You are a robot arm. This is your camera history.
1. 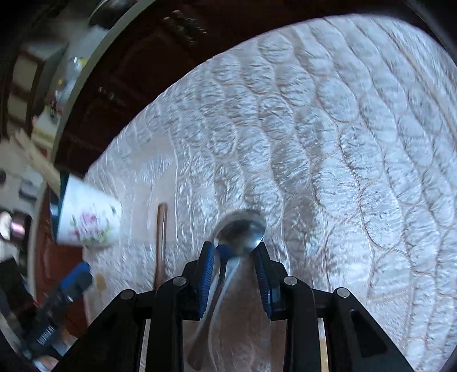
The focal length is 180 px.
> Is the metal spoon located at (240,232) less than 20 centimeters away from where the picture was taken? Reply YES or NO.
YES
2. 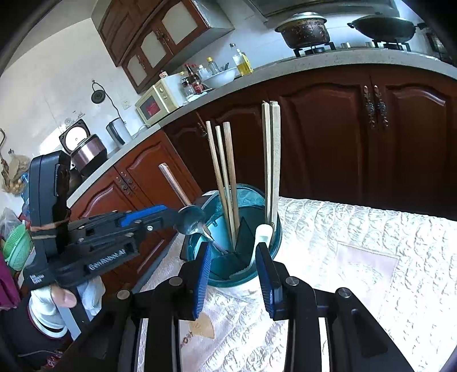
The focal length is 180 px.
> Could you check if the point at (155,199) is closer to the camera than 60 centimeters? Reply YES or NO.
NO
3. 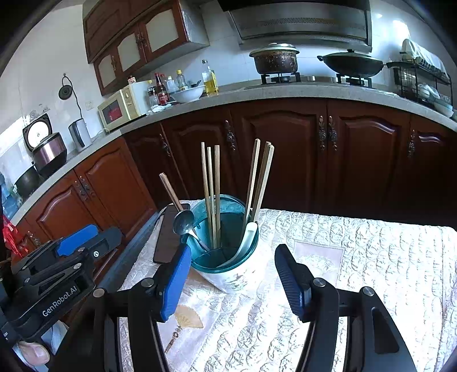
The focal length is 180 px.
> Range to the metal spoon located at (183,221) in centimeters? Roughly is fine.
Roughly 25 centimeters
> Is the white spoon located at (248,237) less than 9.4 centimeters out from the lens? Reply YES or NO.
NO
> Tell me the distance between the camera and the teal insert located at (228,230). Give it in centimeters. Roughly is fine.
Roughly 30 centimeters
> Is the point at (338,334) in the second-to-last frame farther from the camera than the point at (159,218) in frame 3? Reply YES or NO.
NO
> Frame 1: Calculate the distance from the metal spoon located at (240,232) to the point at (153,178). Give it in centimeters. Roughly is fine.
Roughly 15 centimeters
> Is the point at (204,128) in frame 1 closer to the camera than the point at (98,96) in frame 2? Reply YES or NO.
YES
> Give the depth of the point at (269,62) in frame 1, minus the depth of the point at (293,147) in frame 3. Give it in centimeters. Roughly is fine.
-56 centimeters
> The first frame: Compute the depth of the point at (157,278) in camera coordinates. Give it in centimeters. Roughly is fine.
Roughly 17 centimeters
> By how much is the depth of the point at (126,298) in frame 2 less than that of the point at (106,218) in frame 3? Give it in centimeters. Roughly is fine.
87 centimeters
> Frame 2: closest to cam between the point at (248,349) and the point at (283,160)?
The point at (248,349)
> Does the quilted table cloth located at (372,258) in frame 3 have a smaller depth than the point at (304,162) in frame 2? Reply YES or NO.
YES
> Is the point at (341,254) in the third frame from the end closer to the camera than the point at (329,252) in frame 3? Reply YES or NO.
YES
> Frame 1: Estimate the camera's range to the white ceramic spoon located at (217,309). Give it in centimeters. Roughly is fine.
Roughly 13 centimeters
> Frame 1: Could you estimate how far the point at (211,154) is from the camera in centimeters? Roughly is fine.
Roughly 17 centimeters
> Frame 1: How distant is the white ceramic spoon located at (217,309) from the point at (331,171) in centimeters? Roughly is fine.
Roughly 14 centimeters
